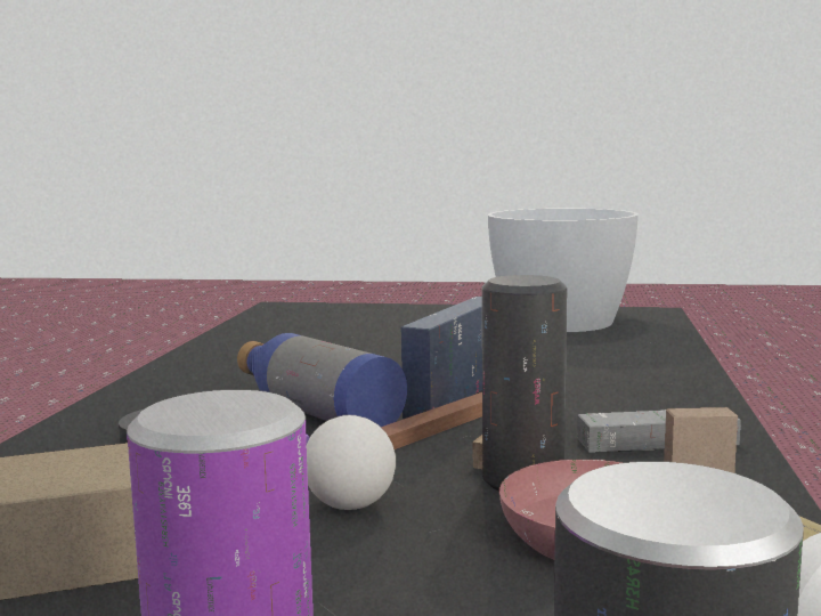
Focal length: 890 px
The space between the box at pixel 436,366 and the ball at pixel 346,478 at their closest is 5.5 inches.
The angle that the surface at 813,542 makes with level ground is 12°.
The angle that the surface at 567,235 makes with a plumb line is 3°.
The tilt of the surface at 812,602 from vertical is 28°.
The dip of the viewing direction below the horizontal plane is 11°.
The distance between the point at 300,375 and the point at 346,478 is 7.7 inches.
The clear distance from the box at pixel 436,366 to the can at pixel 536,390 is 4.4 inches.
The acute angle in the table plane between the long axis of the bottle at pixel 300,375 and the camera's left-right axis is 48°.
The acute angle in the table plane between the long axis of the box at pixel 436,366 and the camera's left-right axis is 63°.
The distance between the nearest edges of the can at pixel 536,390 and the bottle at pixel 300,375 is 4.5 inches.
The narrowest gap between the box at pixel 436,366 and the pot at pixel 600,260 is 7.6 inches.
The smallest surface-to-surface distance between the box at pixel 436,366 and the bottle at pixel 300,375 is 0.3 inches.
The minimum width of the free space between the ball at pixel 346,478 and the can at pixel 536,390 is 2.4 inches.
